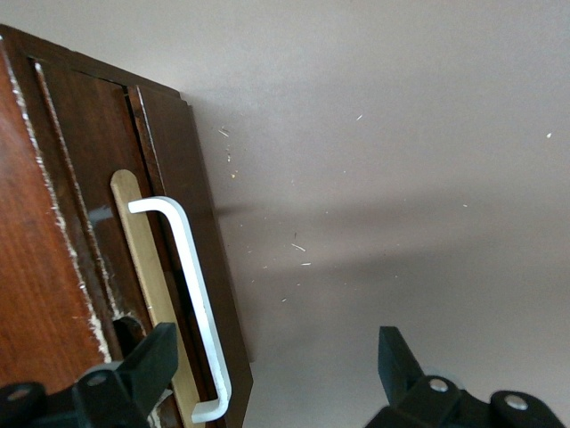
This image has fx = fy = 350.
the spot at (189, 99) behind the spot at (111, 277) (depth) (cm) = 16.6
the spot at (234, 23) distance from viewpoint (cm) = 33.6
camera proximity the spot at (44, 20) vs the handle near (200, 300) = handle near (200, 300)
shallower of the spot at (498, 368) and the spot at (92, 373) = spot at (92, 373)
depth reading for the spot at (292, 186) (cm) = 37.1
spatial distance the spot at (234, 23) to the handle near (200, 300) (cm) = 26.7
